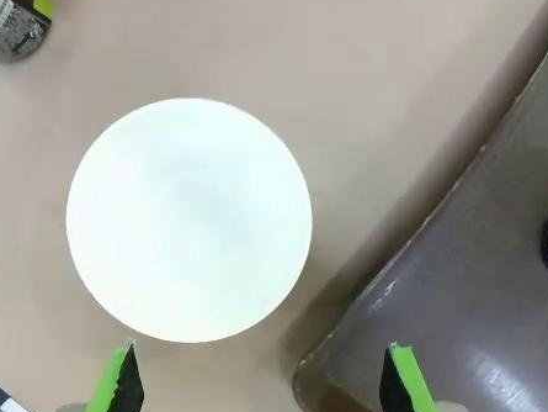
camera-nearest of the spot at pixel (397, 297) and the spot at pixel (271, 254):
spot at pixel (271, 254)
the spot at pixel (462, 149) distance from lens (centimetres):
25.6
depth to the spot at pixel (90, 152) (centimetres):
18.5
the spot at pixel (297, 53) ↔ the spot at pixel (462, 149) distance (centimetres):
11.5
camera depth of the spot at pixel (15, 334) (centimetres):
24.0
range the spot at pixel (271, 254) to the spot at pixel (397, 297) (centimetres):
10.1
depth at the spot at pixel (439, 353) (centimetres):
26.6
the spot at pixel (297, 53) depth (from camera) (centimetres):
24.0
